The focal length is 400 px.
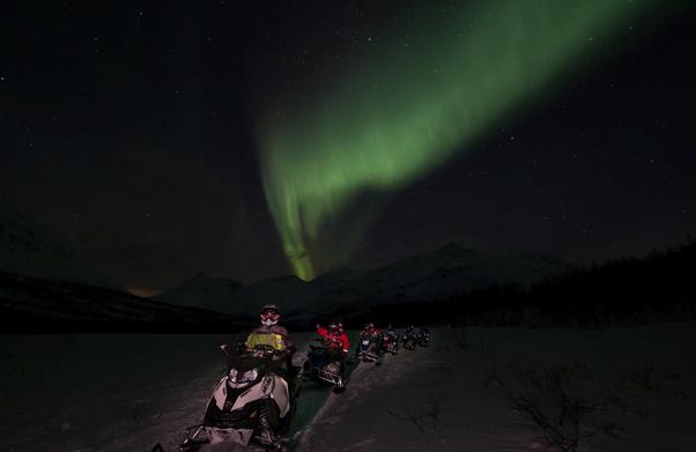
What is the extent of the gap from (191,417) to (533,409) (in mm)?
5543

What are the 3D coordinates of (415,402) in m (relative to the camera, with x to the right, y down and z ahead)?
(1.28, 3.36, 7.62)

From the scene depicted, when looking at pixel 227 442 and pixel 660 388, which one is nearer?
pixel 227 442

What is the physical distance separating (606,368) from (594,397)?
3.69 meters

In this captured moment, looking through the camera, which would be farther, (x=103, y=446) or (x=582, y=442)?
(x=103, y=446)

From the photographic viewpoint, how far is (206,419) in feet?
16.3

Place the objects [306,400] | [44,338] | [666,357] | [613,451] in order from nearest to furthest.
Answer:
[613,451] < [306,400] < [666,357] < [44,338]

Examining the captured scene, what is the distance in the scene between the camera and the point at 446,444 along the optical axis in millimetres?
5065

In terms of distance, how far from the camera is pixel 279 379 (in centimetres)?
576

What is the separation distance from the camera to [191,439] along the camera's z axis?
501 cm

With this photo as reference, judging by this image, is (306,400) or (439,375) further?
(439,375)

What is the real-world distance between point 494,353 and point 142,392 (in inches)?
430

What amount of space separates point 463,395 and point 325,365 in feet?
10.9

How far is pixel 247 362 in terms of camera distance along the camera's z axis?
5.36 m

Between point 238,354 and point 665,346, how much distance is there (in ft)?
41.7

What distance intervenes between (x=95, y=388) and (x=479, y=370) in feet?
31.0

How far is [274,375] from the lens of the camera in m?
5.65

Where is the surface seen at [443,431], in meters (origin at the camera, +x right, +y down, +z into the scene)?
(1.32, 2.87, 5.60)

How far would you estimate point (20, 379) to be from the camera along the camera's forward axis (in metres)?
9.50

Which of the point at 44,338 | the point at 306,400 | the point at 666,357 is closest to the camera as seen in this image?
the point at 306,400

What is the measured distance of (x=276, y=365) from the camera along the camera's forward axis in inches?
221

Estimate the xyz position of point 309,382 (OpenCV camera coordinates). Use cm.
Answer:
(-104, 424, 1089)

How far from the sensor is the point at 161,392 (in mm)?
9285
